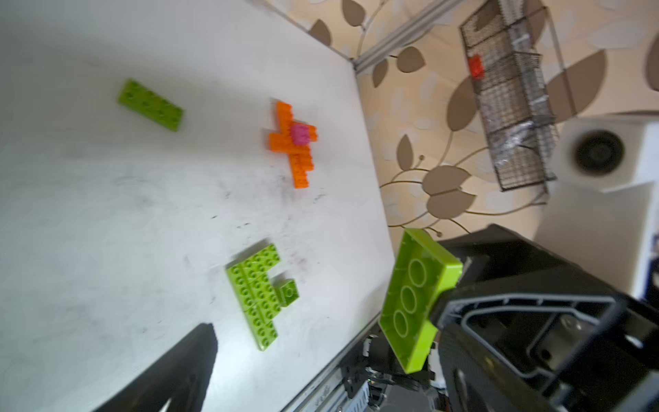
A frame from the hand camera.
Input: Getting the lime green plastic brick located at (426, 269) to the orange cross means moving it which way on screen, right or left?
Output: left
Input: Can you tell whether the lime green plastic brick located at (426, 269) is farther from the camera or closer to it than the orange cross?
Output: closer
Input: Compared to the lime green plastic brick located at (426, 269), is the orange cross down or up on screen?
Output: up
